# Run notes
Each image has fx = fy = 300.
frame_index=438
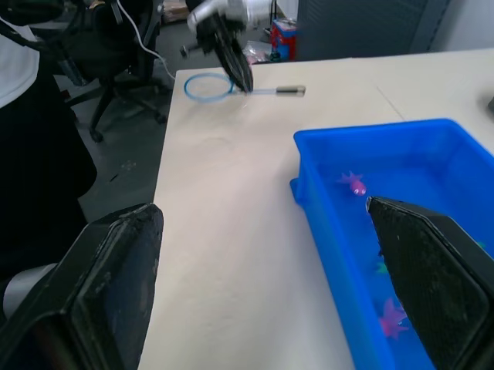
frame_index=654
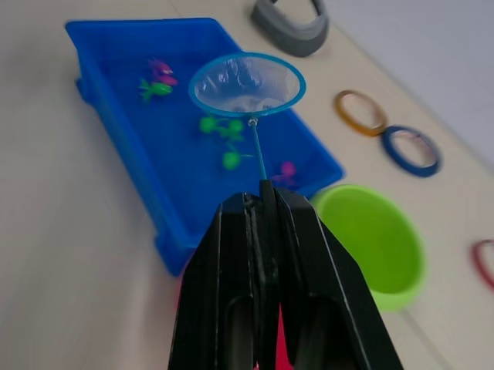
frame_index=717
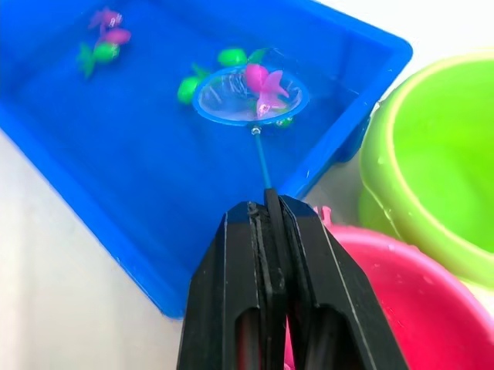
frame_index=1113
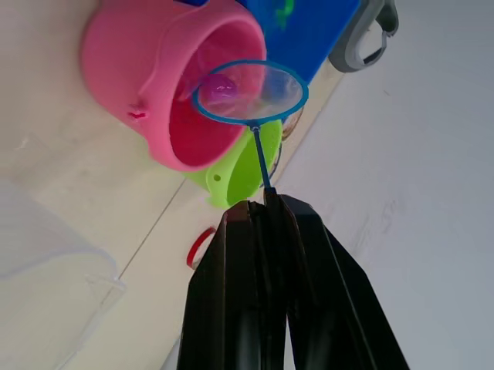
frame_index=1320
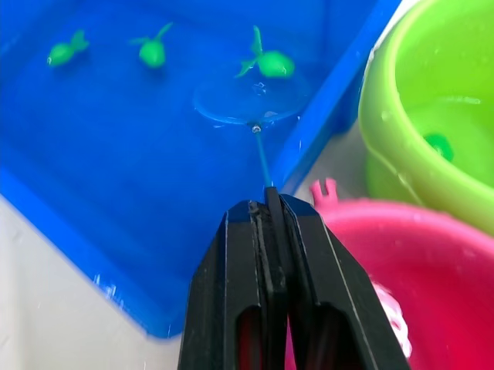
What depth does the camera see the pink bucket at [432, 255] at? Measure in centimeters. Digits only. 11.6
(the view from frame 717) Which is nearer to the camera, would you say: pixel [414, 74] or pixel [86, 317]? pixel [414, 74]
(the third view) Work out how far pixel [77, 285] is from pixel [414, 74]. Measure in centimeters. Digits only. 25.4
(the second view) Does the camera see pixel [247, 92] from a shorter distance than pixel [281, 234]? No.
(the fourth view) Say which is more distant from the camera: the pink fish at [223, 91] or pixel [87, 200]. pixel [87, 200]
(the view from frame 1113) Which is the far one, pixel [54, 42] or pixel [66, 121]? pixel [66, 121]
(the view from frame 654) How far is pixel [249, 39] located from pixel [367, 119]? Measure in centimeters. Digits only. 26.0
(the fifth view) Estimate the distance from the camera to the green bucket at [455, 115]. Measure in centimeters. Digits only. 19.7
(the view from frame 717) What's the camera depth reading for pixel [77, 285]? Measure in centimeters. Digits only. 21.7
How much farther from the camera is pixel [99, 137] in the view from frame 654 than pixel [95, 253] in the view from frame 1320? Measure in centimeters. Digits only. 22.3
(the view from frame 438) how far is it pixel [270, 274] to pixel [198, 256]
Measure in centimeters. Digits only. 7.5
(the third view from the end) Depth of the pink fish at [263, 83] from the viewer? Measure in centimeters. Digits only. 20.9
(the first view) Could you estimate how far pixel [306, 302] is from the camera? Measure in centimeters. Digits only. 26.9
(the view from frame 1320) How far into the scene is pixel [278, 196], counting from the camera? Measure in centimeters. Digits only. 8.6
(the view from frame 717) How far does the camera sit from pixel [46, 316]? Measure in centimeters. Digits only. 21.1
